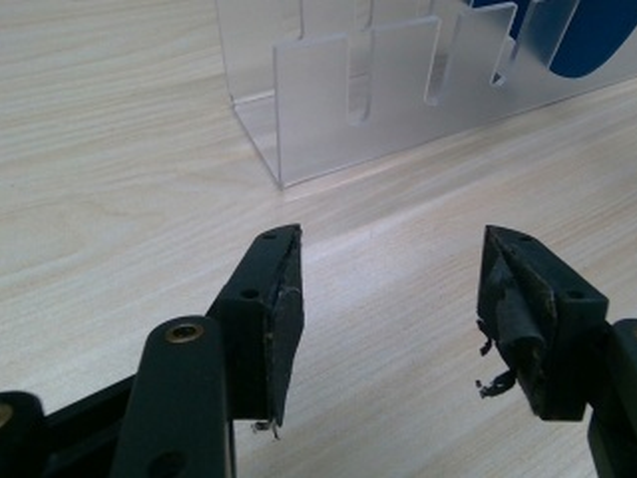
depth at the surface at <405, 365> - 148 millimetres.
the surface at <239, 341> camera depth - 75 millimetres.
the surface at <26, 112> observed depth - 214 millimetres.
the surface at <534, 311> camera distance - 78 millimetres.
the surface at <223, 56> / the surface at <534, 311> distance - 179 millimetres.
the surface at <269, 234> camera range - 101 millimetres.
